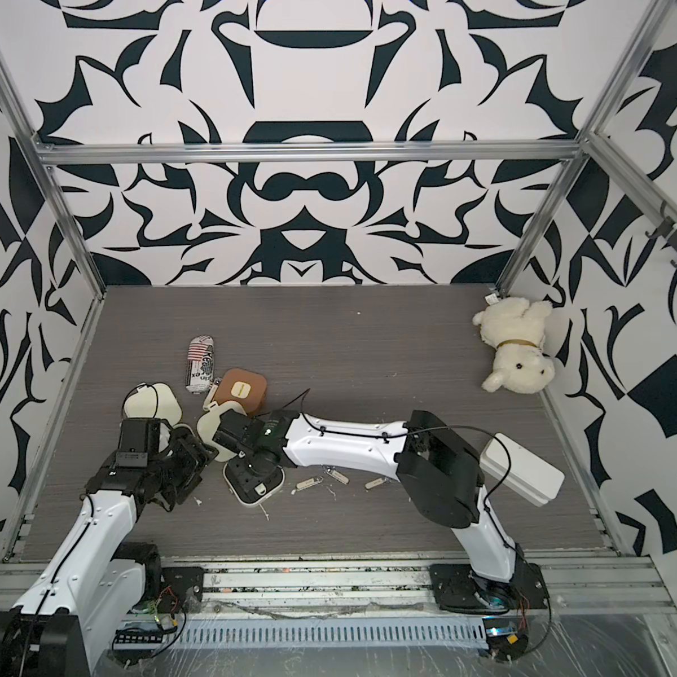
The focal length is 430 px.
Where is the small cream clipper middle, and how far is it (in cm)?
(337, 475), 88.0 cm
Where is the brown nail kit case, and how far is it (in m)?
(248, 387), 0.998 m
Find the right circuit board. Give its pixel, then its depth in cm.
(506, 642), 71.7 cm
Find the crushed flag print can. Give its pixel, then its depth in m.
(200, 364), 1.017 m
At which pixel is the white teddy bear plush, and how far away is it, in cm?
(514, 328), 103.0 cm
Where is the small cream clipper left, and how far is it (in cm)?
(305, 484), 87.7 cm
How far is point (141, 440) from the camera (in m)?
0.673
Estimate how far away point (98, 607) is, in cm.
53.7
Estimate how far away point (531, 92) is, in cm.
86.6
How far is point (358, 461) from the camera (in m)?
0.551
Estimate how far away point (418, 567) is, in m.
0.794
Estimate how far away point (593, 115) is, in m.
0.885
